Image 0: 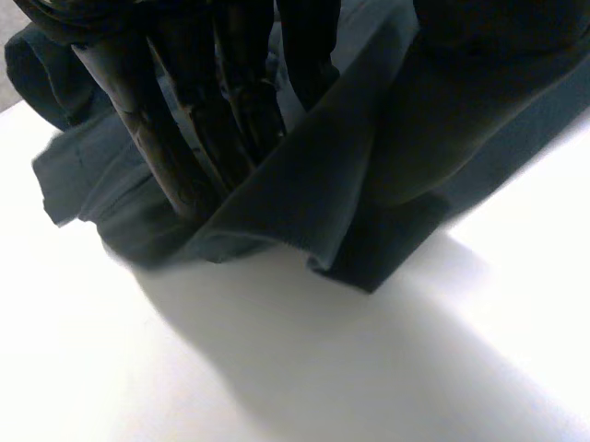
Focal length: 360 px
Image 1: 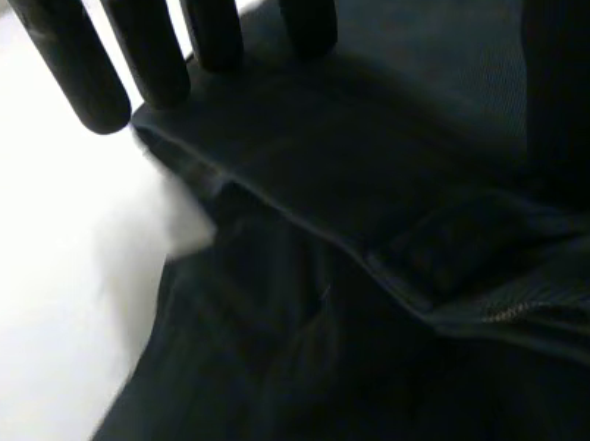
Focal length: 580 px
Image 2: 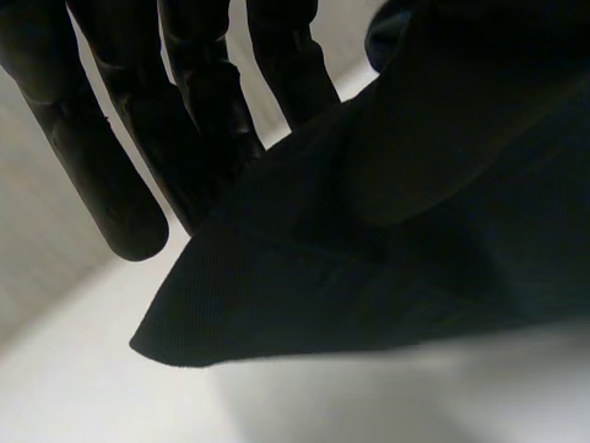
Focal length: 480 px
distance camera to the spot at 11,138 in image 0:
410 millimetres
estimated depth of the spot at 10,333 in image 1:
214 millimetres
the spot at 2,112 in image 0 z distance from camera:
564 millimetres
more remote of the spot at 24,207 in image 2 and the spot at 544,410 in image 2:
the spot at 24,207 in image 2
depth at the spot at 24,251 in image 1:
249 millimetres
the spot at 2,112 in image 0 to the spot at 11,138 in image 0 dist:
219 millimetres
